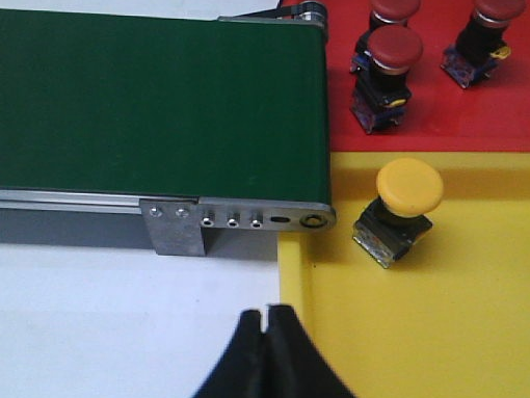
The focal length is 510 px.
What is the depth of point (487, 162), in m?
0.36
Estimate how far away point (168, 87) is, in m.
0.33
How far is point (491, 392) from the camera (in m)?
0.30
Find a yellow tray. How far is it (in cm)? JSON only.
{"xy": [466, 344], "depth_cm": 31.9}
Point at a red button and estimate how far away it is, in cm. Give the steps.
Location: (498, 1)
Edge pixels: (474, 1), (525, 1)
Size in the image = 525 - 474 = 51 px
Physical size ≈ 3.6 cm
Depth = focal length × physical size / size in the image = 510 × 3.6 / 51 = 36.0 cm
